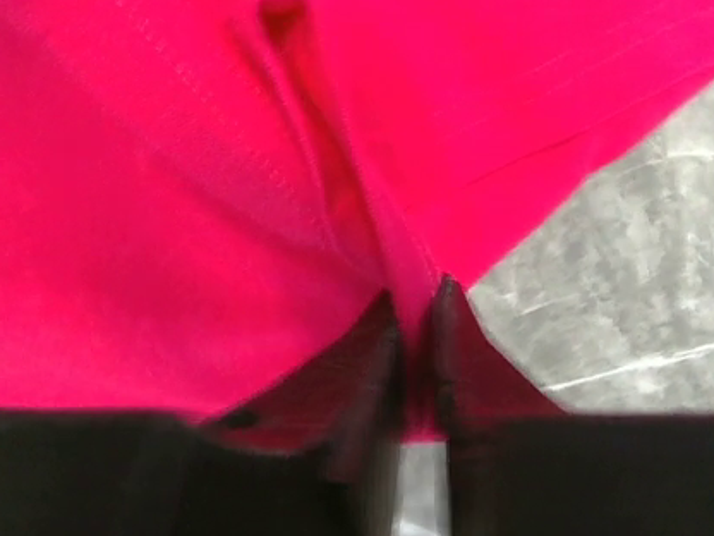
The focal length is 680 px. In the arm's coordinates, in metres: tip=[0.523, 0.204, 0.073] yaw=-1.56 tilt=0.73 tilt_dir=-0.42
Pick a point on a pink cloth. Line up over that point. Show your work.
Pink cloth: pixel (237, 69)
Going straight down, the gripper lands at: (388, 257)
Gap right in the image ≈ -0.034 m
Gap up in the image ≈ 0.048 m
Image right, in the arm's axes = (cos(yaw), sin(yaw)) = (cos(-1.56), sin(-1.56)) = (0.011, -1.000)
Image up, in the arm's axes = (-sin(yaw), cos(yaw)) = (1.000, 0.011)
Move = gap right * image right + gap up * image up = -0.034 * (0.011, -1.000) + 0.048 * (1.000, 0.011) = (0.048, 0.035) m
Target = tip + move = (0.523, 0.204) + (0.048, 0.035) = (0.571, 0.239) m
Distance to move = sqrt(0.048^2 + 0.035^2) = 0.059 m
Lined up to begin with (within 0.02 m)? 0.059 >= 0.02, so no
